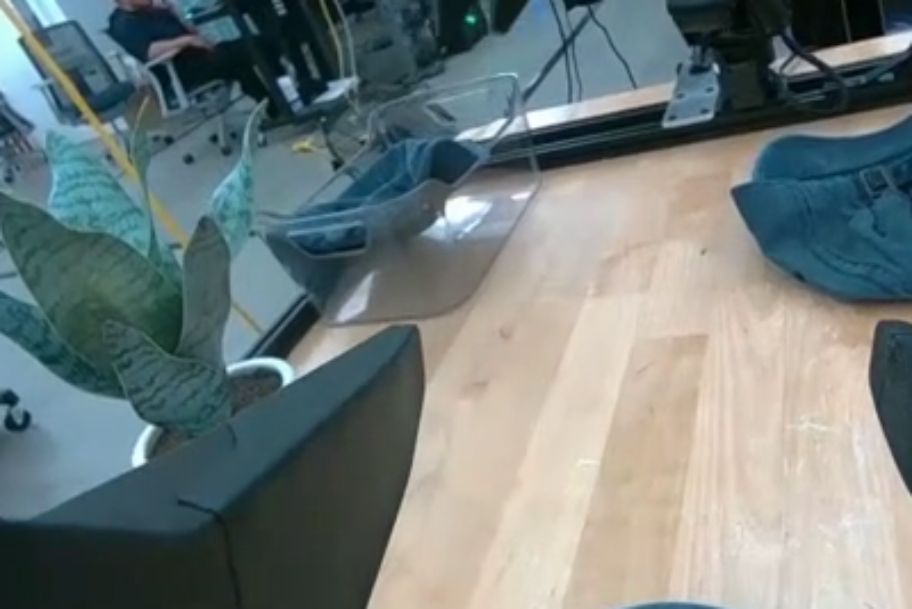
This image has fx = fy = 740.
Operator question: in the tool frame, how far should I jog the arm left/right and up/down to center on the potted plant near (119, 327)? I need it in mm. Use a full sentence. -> To center the potted plant near (119, 327) on the tool axis, the gripper moves 218mm to the left and 107mm down.
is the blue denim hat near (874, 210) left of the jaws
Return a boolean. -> false
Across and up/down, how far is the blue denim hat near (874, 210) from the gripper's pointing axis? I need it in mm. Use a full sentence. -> To line the gripper up with the blue denim hat near (874, 210) in its own frame, it should move 188mm to the right and 104mm down.
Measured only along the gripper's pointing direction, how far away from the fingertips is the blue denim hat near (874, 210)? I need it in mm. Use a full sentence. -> To be level with the blue denim hat near (874, 210), the gripper must still advance 358mm.
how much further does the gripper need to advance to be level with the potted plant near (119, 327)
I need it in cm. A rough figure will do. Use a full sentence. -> The forward offset of the potted plant near (119, 327) from the gripper's fingertips along the approach axis is 20cm.
